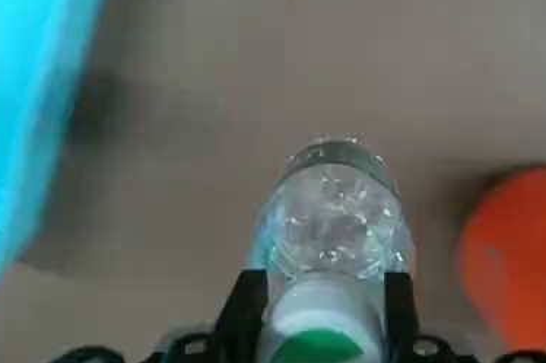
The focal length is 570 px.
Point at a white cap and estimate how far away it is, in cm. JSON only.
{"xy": [320, 349], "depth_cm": 12.6}
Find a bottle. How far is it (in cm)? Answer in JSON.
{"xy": [330, 233], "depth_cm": 16.4}
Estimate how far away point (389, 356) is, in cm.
12.7
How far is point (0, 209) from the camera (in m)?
0.529
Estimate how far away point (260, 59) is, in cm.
53.2
